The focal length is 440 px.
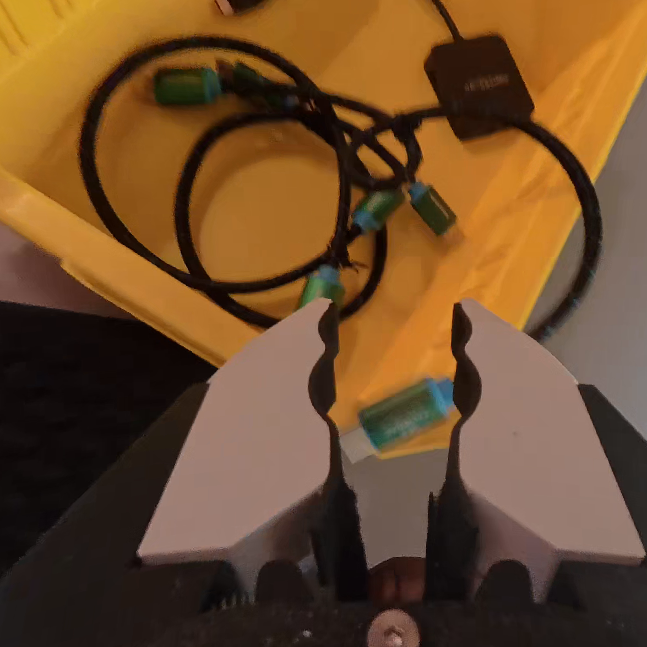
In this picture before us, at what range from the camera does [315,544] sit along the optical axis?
0.247 feet

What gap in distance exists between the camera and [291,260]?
0.244 meters

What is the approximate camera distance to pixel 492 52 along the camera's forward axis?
0.277 meters

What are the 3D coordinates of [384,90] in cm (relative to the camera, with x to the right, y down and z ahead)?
(4.1, -14.3, 27.3)

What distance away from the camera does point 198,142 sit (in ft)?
0.759

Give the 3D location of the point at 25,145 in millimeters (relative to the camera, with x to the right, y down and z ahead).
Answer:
(-121, -75, 216)

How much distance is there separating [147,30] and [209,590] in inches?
9.93

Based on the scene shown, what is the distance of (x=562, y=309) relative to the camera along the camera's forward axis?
16.3 cm

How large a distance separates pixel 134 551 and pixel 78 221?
0.149 metres

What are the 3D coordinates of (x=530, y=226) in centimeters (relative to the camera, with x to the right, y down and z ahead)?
(9.4, -4.3, 18.6)

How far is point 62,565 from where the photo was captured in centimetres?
6.7

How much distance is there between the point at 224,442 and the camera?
0.273ft

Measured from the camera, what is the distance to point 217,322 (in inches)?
7.31

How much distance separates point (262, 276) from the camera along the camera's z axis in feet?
0.788
